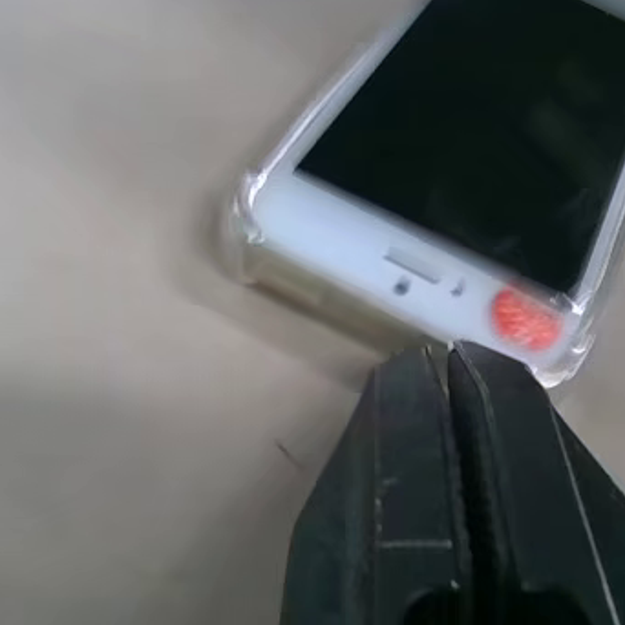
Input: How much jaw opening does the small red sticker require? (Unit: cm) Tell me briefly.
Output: 1.1 cm, roughly.
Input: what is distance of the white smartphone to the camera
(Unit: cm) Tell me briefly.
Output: Close to 11.9 cm.
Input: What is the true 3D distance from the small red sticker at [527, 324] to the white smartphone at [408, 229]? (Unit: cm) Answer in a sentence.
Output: I get 2.5 cm.
